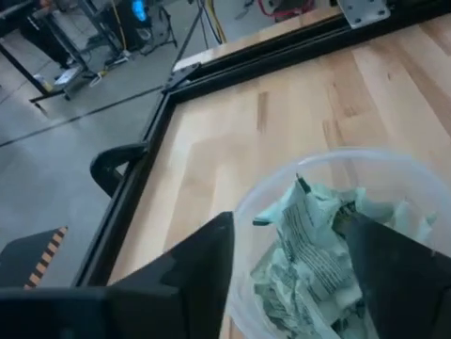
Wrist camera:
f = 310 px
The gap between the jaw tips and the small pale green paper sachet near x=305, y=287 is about 1 inch.
